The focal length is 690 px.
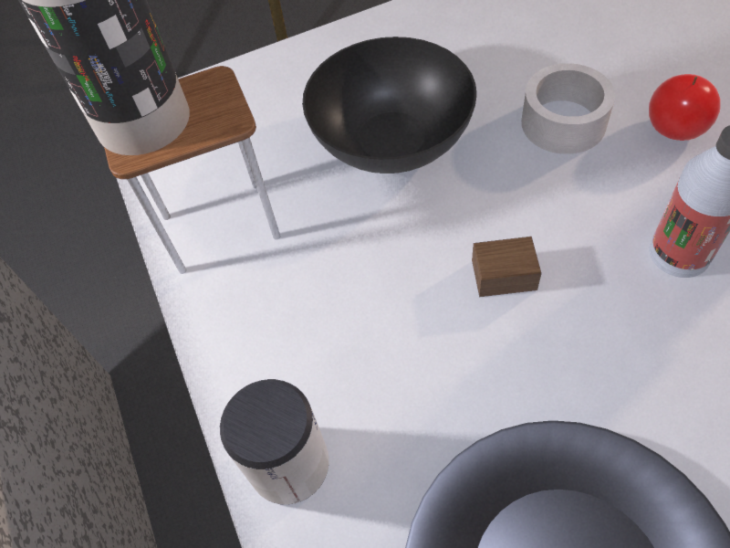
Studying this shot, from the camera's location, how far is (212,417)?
666 millimetres

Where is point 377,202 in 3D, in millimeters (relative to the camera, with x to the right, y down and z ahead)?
(14, -82, 792)

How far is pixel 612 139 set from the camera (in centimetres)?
81.4

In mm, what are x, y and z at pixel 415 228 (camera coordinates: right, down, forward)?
(56, -50, 767)

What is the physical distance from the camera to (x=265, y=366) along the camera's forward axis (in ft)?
2.266

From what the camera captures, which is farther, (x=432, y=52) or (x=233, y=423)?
(x=432, y=52)

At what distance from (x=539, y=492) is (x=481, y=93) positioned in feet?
1.631

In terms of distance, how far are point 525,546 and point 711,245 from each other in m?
0.330

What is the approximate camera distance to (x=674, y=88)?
0.762 m

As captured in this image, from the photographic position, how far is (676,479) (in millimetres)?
583

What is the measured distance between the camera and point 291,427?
0.538m

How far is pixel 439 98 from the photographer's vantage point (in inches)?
33.22

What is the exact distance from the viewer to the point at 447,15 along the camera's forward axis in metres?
0.961

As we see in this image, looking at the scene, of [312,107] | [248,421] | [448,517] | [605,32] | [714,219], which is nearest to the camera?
[248,421]

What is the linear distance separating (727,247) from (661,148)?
0.145m

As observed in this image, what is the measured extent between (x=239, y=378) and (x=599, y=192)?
0.440 metres

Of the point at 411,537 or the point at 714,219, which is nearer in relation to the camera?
the point at 411,537
